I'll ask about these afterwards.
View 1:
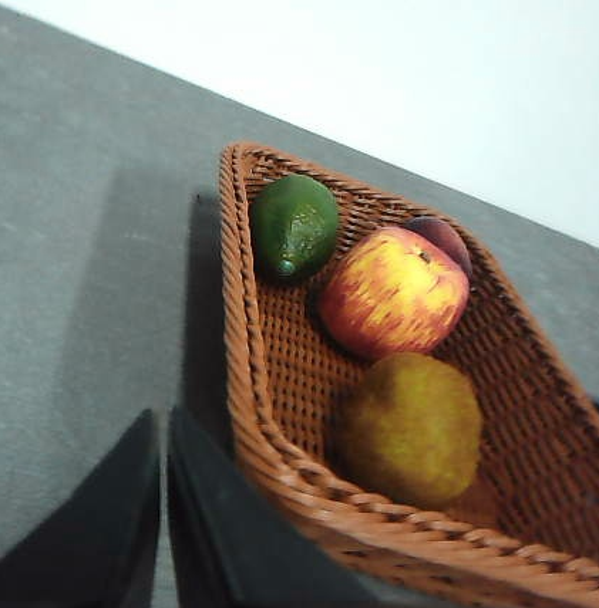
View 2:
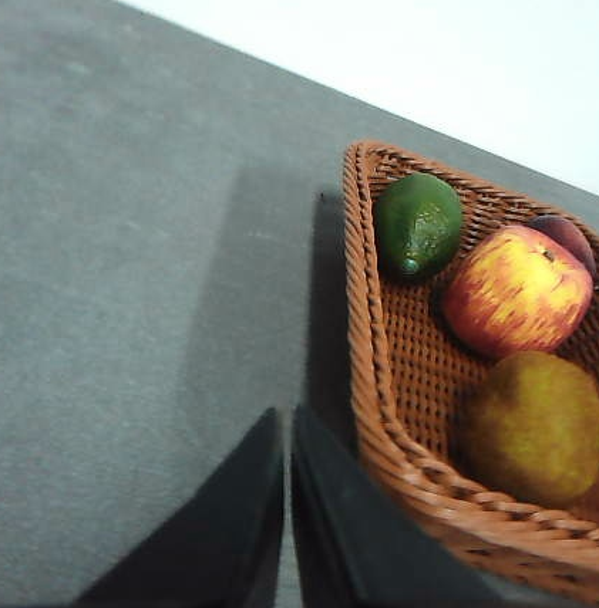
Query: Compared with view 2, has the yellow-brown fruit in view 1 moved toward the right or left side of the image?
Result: left
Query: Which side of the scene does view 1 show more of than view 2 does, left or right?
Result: right
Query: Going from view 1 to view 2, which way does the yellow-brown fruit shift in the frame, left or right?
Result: right
